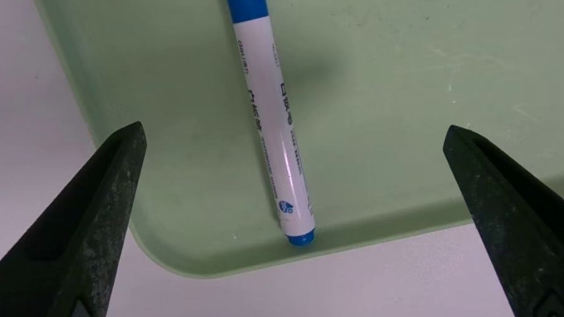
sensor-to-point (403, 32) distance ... 6.9 in
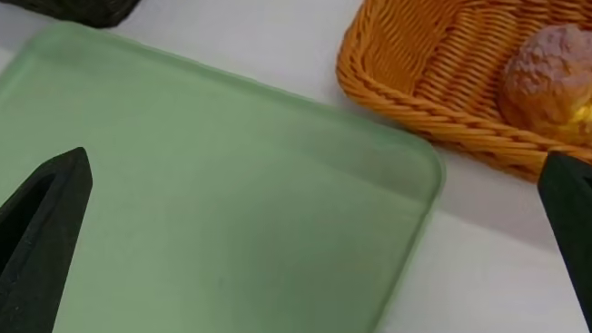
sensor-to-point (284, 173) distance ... 17.0 in
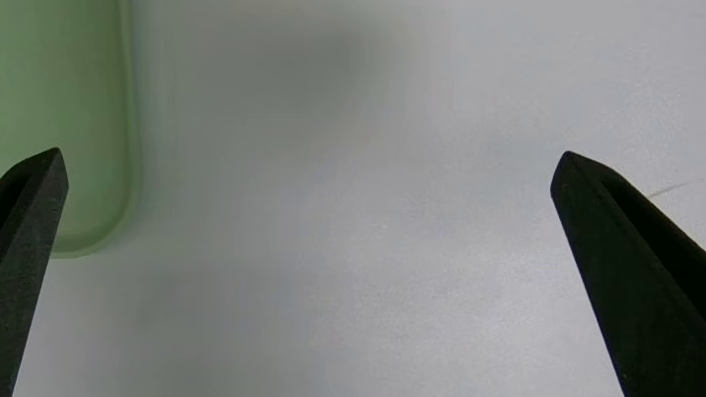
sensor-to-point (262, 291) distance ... 10.5 in
